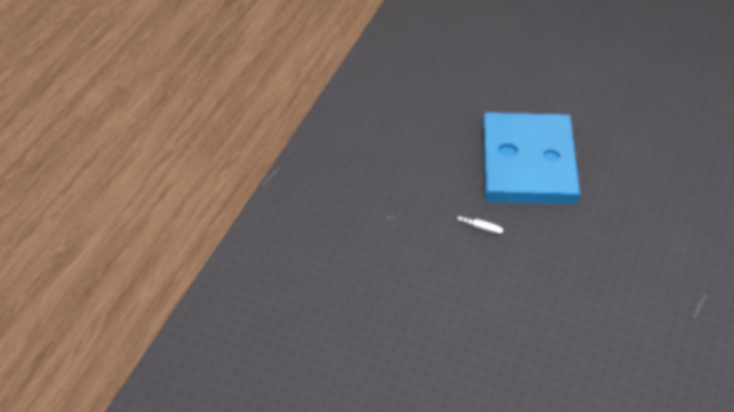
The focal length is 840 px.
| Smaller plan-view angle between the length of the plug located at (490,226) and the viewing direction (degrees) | 65 |
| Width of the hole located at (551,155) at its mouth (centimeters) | 1.4 |
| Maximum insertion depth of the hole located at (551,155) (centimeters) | 0.4 |
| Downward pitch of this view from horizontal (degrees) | 48 |
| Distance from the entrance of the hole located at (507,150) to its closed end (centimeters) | 0.5 |
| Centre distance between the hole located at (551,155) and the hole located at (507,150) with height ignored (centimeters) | 3.6 |
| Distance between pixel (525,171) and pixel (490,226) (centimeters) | 6.2 |
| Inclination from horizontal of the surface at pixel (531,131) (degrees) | 0 |
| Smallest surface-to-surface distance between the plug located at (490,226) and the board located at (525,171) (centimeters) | 2.4 |
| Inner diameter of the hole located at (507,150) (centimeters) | 1.7 |
